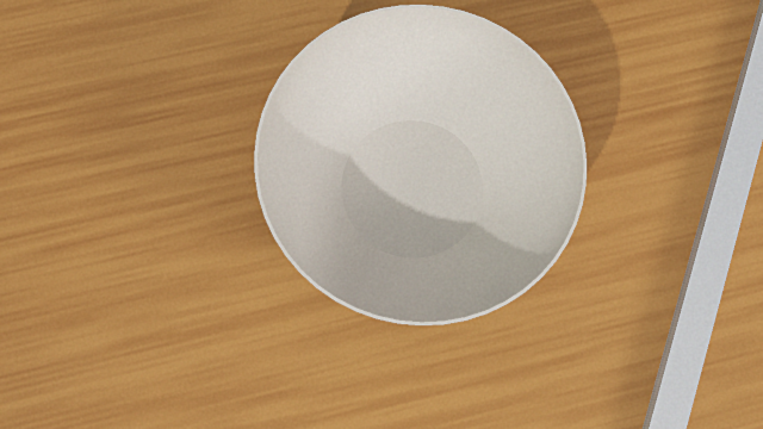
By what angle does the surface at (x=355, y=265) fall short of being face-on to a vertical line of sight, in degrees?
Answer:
44°.
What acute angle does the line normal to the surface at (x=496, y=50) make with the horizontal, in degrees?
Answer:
23°.
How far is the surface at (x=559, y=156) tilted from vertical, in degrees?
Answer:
29°.
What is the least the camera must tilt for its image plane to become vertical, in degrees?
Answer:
77°.
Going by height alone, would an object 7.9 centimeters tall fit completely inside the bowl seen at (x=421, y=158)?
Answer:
No.
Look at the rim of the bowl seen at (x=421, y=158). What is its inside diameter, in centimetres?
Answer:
10.7 centimeters.
